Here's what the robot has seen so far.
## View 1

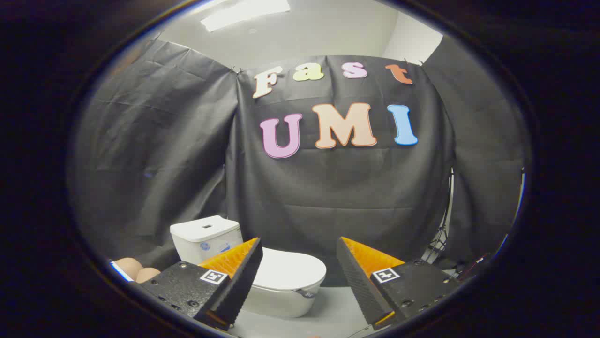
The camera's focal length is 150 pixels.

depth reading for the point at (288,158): 889 mm
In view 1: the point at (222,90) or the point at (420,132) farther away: the point at (222,90)
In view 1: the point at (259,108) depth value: 969 mm
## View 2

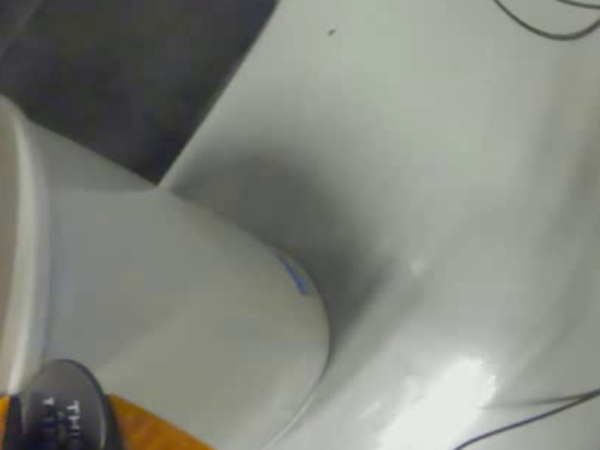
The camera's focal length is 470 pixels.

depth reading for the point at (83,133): 496 mm
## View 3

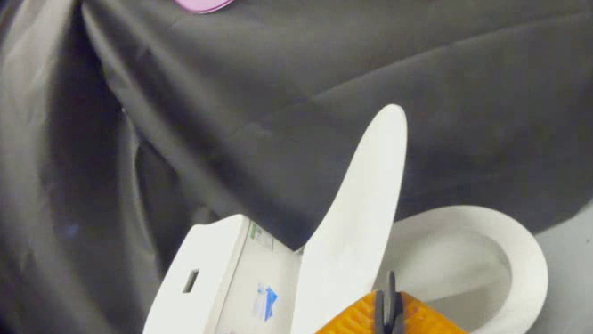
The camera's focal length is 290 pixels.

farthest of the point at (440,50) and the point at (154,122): the point at (154,122)
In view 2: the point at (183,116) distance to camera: 563 mm
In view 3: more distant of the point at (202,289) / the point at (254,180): the point at (254,180)
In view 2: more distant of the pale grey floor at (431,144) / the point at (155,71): the point at (155,71)
